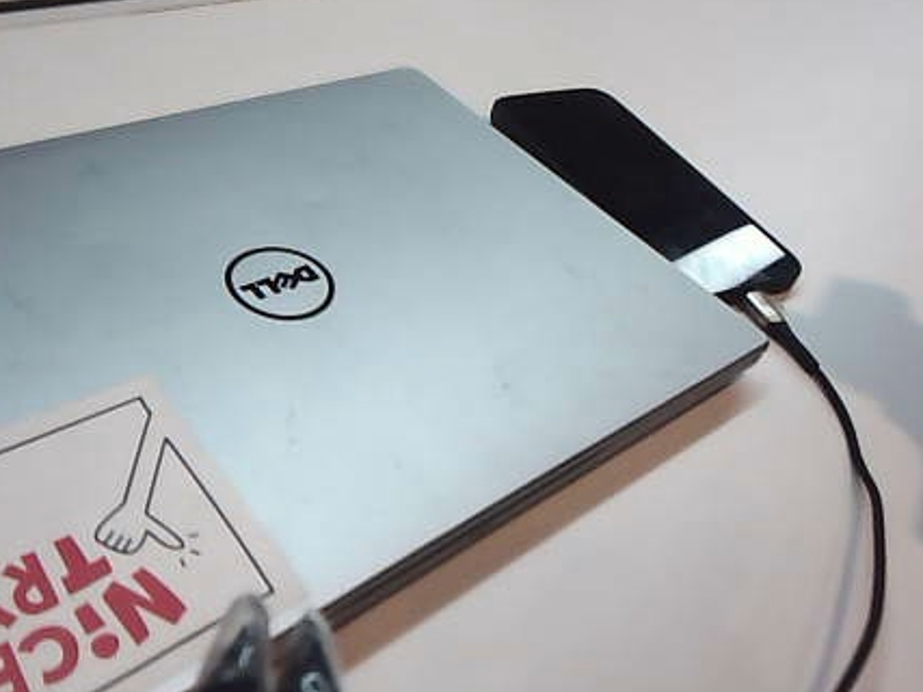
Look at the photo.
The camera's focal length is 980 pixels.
> Shove the round Dell logo at (275,282) away from the silver laptop at (472,338): does it go right or left in this picture?
Left
> If the phone at (582,132) were in the middle of the frame, which direction, left or right, would the camera turn to put the round Dell logo at (275,282) there instead?
Left
